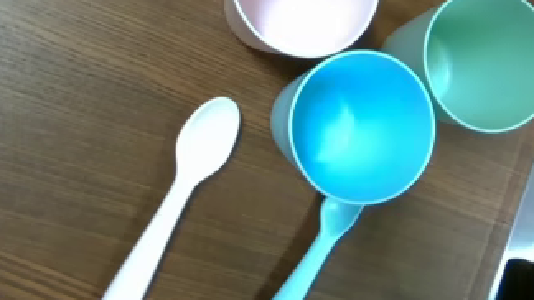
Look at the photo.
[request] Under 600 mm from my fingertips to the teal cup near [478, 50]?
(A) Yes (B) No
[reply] (A) Yes
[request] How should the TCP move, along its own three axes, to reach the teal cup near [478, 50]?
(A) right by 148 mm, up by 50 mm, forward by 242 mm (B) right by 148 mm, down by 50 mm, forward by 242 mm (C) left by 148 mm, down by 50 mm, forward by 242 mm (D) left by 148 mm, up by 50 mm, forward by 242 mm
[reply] (B) right by 148 mm, down by 50 mm, forward by 242 mm
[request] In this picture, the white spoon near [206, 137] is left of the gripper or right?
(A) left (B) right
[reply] (A) left
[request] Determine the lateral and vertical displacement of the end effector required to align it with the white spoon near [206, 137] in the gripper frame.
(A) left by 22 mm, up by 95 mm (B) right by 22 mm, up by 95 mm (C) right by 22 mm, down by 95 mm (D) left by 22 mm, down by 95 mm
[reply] (D) left by 22 mm, down by 95 mm
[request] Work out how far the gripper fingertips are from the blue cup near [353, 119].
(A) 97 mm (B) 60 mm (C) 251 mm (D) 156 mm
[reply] (C) 251 mm
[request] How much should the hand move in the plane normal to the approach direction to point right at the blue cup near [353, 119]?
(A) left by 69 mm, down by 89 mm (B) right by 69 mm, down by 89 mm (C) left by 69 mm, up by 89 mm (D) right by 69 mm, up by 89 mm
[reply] (B) right by 69 mm, down by 89 mm
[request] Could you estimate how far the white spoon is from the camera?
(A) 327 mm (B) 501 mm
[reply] (A) 327 mm
